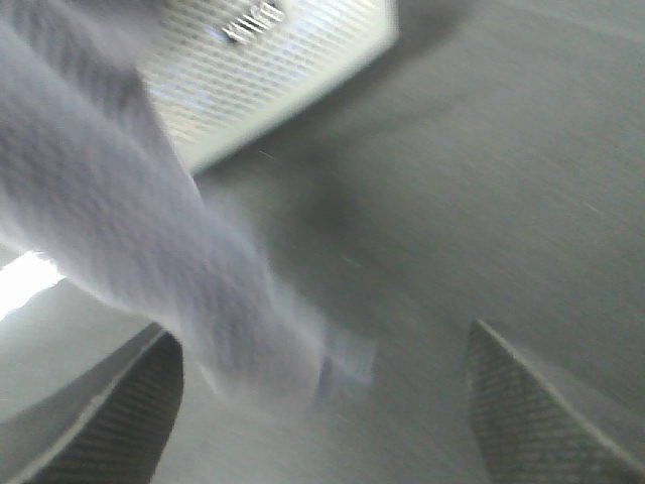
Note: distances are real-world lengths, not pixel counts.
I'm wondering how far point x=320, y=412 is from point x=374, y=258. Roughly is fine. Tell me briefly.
Straight-line distance, point x=374, y=258 to point x=320, y=412: 118 millimetres.
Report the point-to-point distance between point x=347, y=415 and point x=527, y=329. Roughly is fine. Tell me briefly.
Straight-line distance, point x=347, y=415 to point x=527, y=329: 126 millimetres.
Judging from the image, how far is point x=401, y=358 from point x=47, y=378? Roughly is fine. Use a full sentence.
The 3D distance between point x=401, y=358 and point x=47, y=378 comes to 254 millimetres.
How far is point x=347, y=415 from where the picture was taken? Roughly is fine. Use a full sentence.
The camera sees point x=347, y=415 at a depth of 309 millimetres.
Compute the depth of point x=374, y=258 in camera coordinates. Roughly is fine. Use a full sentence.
In camera coordinates, point x=374, y=258 has a depth of 377 millimetres.
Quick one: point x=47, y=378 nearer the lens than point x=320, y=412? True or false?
false
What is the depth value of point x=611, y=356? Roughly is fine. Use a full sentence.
From where the picture was taken, point x=611, y=356 is about 301 millimetres away.
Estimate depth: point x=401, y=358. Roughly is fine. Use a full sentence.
Along the camera's viewing axis, point x=401, y=358 is 326 millimetres out.
